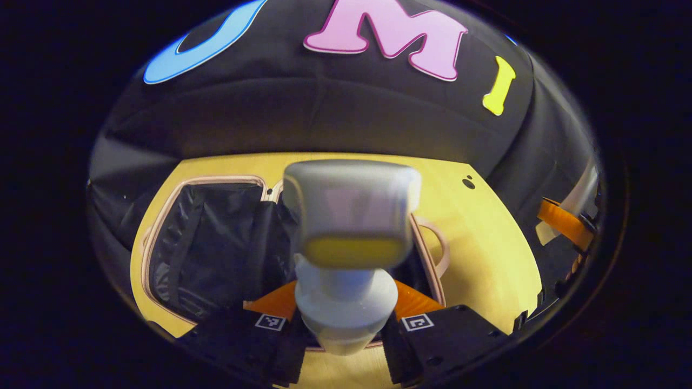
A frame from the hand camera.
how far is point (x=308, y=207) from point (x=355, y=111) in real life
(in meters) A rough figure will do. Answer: 0.39 m
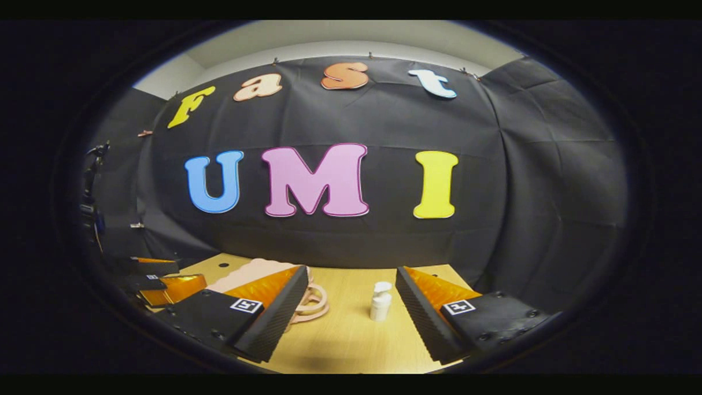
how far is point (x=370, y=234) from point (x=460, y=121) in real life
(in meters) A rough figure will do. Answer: 0.58 m
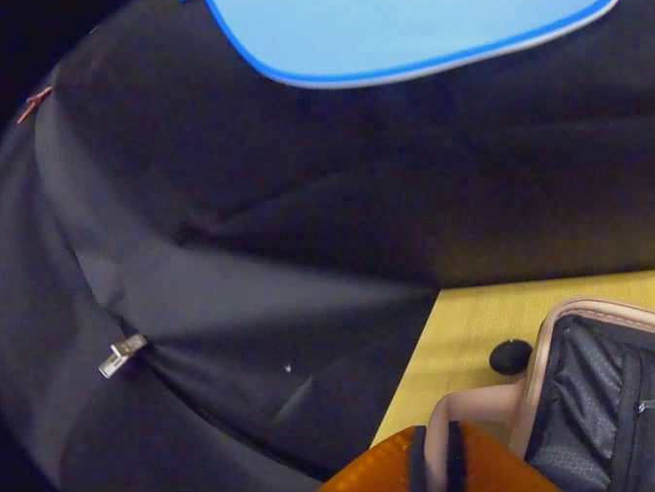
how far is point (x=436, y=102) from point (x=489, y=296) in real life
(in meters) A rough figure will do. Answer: 0.27 m
